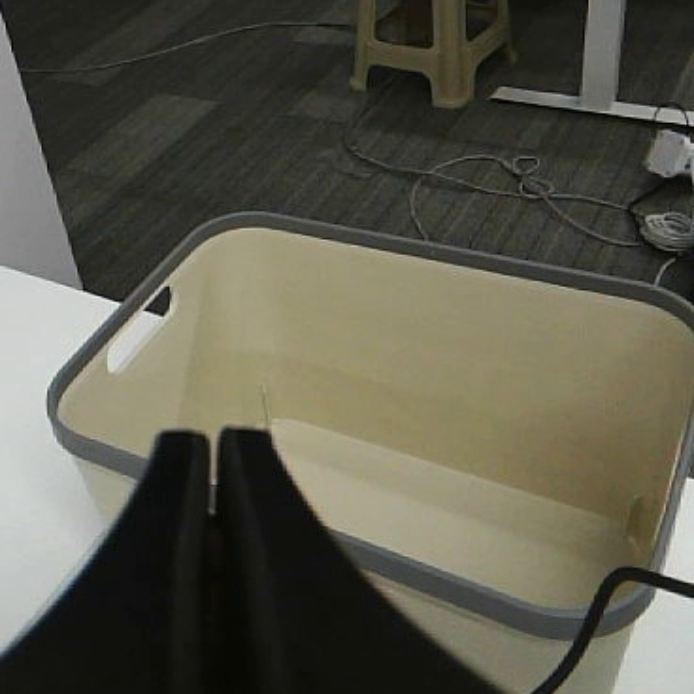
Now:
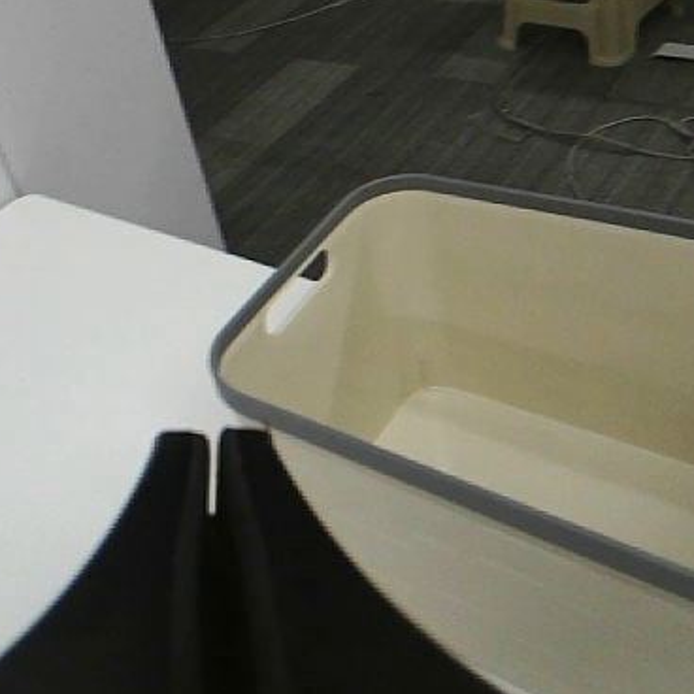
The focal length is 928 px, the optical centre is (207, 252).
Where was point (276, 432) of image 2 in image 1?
[112, 472]
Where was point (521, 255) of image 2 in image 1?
[354, 290]
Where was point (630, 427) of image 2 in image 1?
[456, 453]
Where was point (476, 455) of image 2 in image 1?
[315, 485]
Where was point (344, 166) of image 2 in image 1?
[204, 199]
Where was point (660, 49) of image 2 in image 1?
[496, 93]
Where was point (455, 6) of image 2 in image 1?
[310, 47]
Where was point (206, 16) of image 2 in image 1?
[69, 47]
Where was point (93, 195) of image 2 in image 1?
out of view
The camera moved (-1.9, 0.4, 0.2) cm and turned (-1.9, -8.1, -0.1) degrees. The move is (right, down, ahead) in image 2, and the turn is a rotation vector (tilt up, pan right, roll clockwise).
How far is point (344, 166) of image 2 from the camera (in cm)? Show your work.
Same point in image 1: (204, 199)
Lens distortion: small
Corrected for the turn = (204, 199) rotated by (1.9, 8.1, 0.1) degrees = (336, 167)
Parallax in x = 336 - 344 = -8 px, too small to triangulate
Depth ≈ 251.9 cm
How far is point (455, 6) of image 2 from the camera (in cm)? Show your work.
Same point in image 1: (310, 47)
Lens distortion: small
Corrected for the turn = (310, 47) rotated by (1.9, 8.1, 0.1) degrees = (448, 9)
Parallax in x = 448 - 455 = -7 px, too small to triangulate
Depth ≈ 313.1 cm
